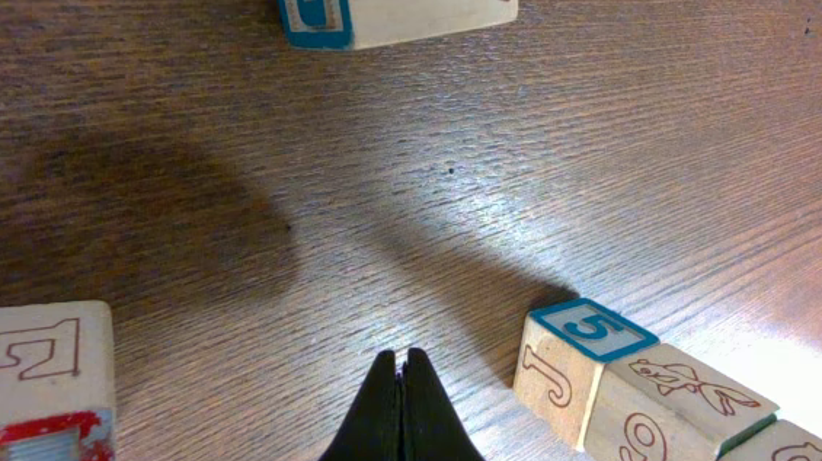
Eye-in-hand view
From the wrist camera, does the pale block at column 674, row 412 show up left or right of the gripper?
right
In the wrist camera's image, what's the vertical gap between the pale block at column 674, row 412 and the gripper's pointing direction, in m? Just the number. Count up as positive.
-0.021
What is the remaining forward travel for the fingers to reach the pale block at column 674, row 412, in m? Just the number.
0.008
